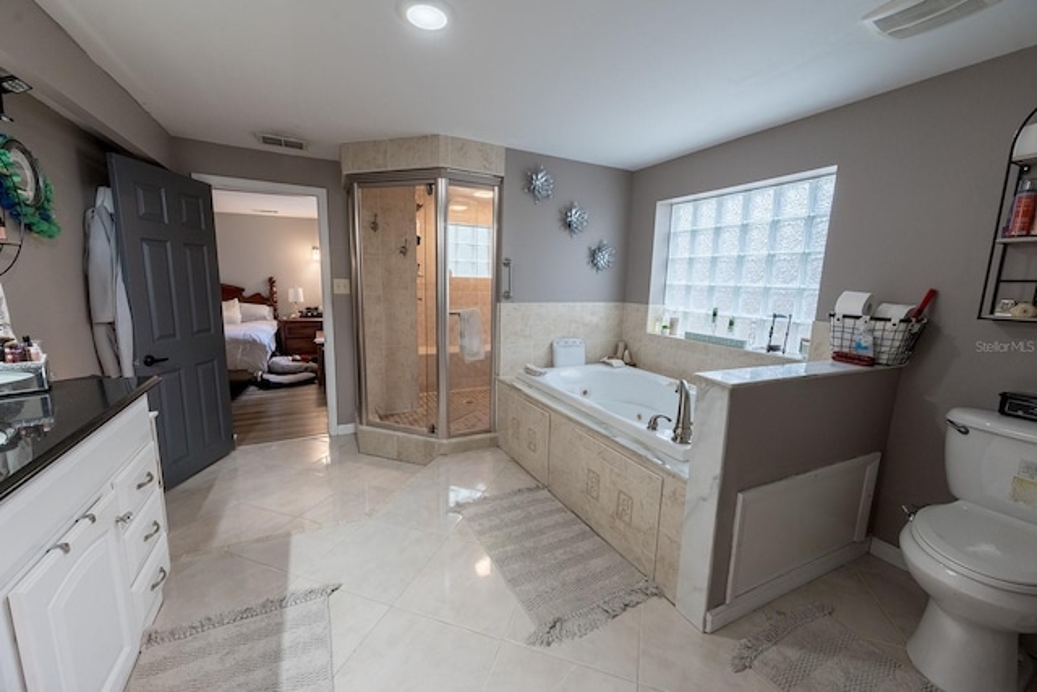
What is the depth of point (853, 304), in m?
1.974
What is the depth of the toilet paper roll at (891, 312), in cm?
187.4
